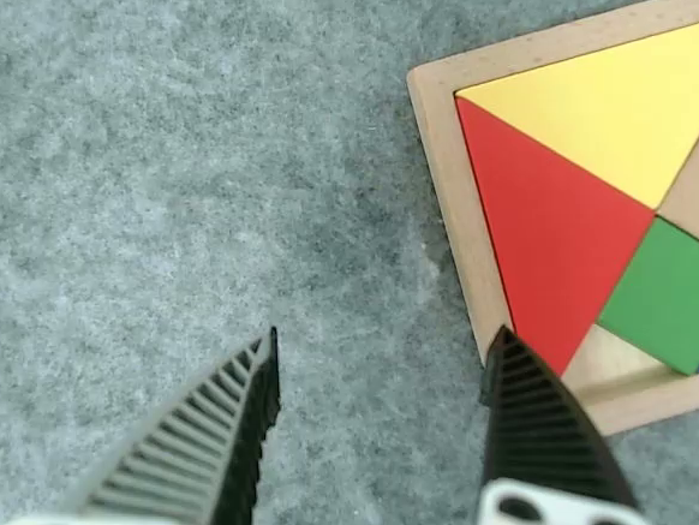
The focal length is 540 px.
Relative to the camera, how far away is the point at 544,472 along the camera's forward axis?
8.3 centimetres

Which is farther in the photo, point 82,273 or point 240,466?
point 82,273

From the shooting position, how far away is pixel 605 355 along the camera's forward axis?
172 mm

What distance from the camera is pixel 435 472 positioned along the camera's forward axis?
175mm

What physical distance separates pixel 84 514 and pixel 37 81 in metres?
0.139

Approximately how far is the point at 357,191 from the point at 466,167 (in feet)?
0.111

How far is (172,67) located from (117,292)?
0.233ft

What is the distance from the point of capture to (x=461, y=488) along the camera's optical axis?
176 mm

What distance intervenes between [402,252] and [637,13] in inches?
3.94

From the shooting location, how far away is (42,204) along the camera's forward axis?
16.6cm

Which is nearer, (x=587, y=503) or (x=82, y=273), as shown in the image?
(x=587, y=503)

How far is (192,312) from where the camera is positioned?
17.0 cm

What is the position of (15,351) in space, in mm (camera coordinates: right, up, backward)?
(-104, -28, -169)

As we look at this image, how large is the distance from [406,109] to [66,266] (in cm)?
11.5

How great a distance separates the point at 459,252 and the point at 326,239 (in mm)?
41

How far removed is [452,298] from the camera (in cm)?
17.2

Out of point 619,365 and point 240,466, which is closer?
point 240,466

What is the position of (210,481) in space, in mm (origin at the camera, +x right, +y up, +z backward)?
(-21, -34, -83)

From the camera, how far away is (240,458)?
9.2 cm

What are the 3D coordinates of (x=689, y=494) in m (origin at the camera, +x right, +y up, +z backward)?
(0.112, -0.076, -0.179)

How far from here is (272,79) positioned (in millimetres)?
167
